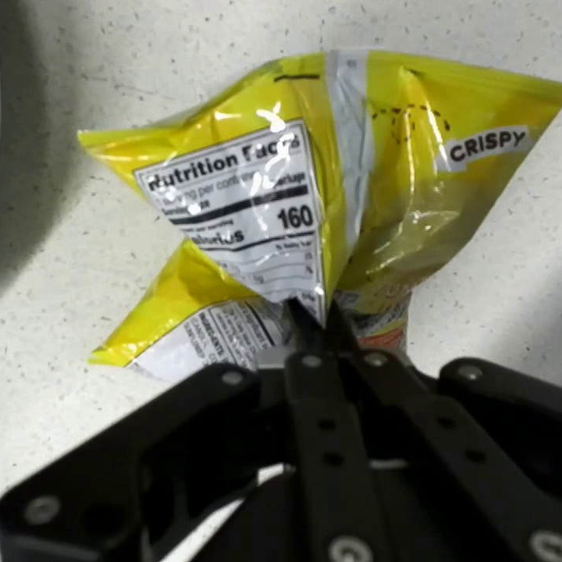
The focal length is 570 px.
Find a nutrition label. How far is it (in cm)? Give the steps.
Pixel: (236, 192)
Edges: (217, 144), (269, 299)
Span in pixels = sqrt((269 - 217)^2 + (299 - 144)^2) = 163 px
Physical span ≈ 4.4 cm
Depth = focal length * physical span / span in pixels = 570 * 4.4 / 163 = 15.4 cm
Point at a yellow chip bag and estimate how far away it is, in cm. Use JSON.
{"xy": [325, 178], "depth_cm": 14.0}
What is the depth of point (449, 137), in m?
0.139
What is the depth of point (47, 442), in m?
0.301
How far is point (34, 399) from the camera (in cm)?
29.1
